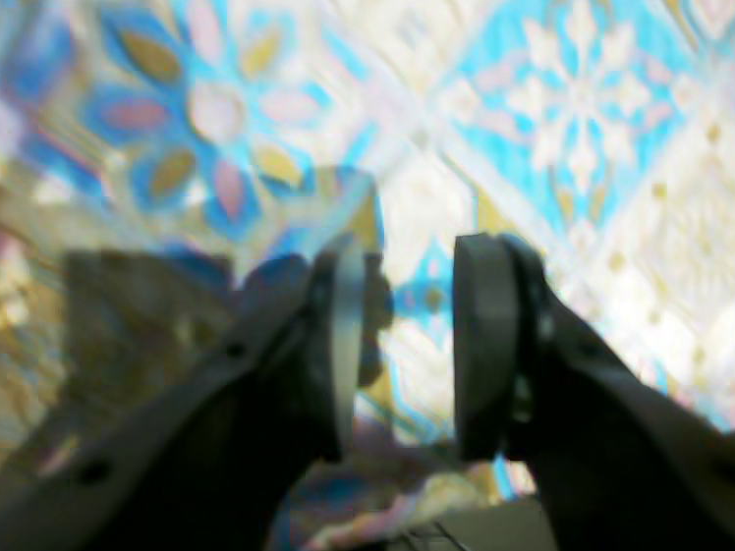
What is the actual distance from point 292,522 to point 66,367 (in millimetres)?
87

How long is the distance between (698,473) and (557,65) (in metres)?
0.16

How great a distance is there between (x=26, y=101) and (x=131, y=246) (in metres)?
0.04

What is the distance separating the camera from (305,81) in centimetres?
16.3

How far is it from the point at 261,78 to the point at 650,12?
13.9 centimetres

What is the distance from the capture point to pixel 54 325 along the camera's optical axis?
0.16 m

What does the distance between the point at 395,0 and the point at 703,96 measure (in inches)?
4.94

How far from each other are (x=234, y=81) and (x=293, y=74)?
1.7cm

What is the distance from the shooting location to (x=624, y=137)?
19.1 cm

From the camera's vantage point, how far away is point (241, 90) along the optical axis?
0.522ft

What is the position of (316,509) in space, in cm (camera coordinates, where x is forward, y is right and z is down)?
(18.5, -1.7, 8.2)

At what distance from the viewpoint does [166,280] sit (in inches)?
6.39

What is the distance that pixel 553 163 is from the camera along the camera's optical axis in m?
0.19

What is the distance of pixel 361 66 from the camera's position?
0.544 feet

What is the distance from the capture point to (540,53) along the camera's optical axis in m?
0.18

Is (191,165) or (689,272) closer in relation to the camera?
(191,165)

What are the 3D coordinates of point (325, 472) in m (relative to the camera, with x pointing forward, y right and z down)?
(0.182, -0.014, 0.068)

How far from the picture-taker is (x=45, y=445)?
0.529 feet

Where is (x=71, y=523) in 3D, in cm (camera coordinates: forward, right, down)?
(5.6, -3.0, 2.5)

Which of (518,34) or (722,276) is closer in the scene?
(518,34)

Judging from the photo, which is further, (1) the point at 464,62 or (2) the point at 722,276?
(2) the point at 722,276
